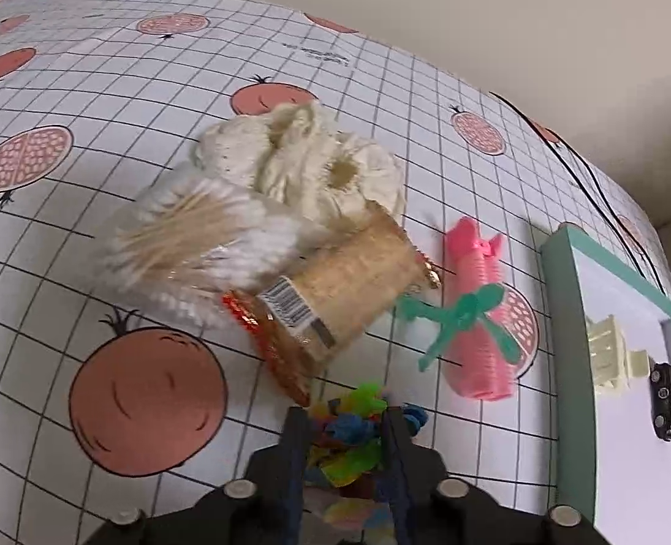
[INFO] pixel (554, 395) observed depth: 20 centimetres
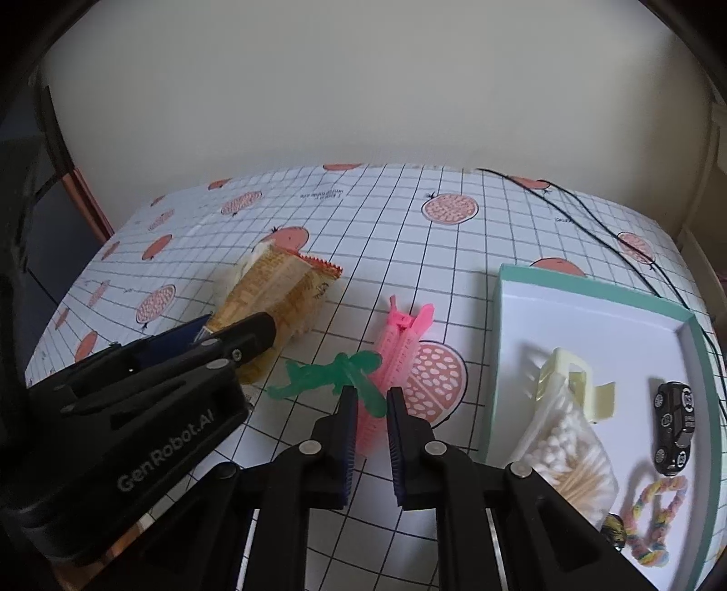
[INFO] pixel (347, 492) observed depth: 7 centimetres
